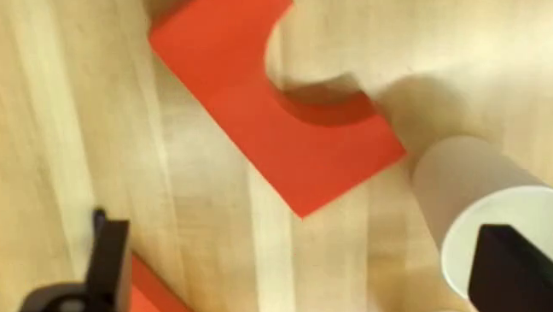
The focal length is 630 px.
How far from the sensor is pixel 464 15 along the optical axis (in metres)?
0.385

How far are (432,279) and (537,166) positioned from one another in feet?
0.345

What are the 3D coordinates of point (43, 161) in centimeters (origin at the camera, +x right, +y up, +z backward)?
(-15.3, -0.4, -39.5)

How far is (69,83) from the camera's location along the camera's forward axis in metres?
0.375

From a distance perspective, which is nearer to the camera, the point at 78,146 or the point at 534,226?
the point at 534,226

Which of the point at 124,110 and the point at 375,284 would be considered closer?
the point at 124,110

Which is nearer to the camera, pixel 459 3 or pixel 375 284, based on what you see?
pixel 459 3

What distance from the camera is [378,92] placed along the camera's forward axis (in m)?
0.402

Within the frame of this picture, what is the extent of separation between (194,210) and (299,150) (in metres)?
0.095

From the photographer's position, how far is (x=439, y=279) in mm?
470

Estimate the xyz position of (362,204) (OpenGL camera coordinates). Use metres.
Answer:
(0.057, -0.033, -0.435)

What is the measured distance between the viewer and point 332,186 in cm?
38.5

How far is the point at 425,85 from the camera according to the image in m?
0.403

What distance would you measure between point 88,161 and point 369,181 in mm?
186

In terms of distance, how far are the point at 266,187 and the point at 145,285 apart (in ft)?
0.340

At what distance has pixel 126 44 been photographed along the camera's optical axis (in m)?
0.369

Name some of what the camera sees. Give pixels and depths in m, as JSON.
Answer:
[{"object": "red arch block", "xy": [229, 64], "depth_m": 0.342}]

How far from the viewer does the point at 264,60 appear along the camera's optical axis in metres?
0.345
